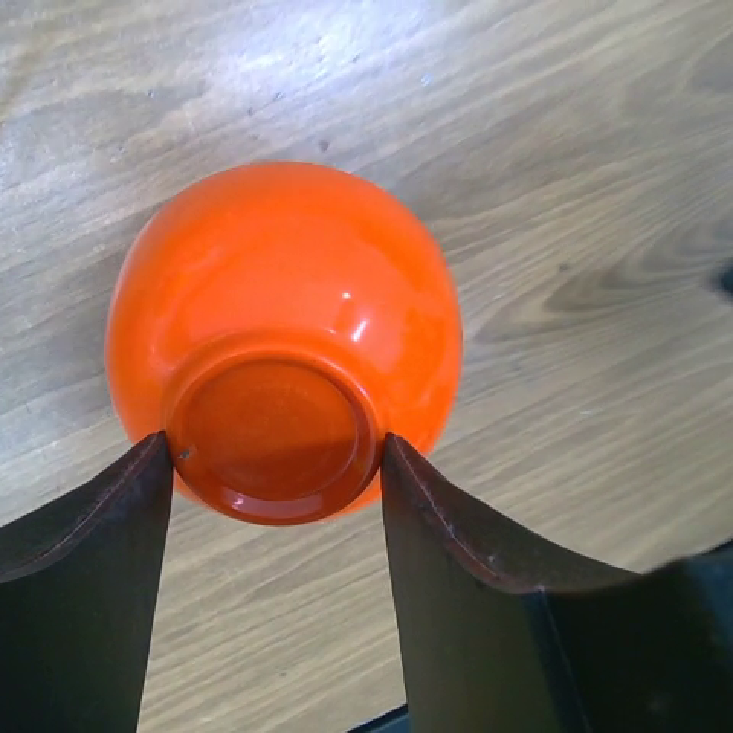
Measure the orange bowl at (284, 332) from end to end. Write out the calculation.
True size ≈ 8.6 cm
Edge pixels: (169, 447), (413, 217)
Apparent size = √((413 − 169)² + (447 − 217)²) = 335 px
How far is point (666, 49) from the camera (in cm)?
24.0
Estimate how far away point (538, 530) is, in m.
0.31
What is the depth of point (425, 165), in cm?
23.0
